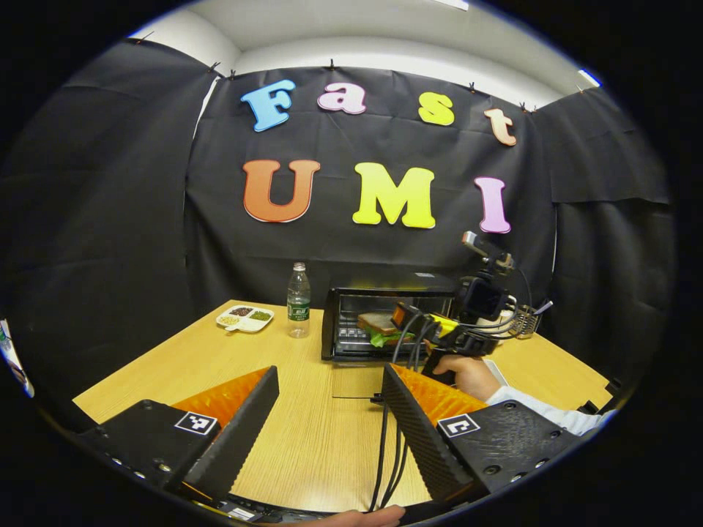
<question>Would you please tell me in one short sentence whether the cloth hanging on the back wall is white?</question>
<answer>No, the cloth hanging on the back wall is black.</answer>
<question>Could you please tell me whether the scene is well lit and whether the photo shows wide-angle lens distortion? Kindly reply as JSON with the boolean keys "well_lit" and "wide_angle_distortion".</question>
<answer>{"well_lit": true, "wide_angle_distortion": true}</answer>
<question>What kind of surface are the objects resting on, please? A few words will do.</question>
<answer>A light wood-coloured table</answer>
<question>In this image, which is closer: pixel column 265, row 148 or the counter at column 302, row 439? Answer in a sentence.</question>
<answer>Of pixel column 265, row 148 and the counter at column 302, row 439, nearest the camera position is the counter at column 302, row 439.</answer>
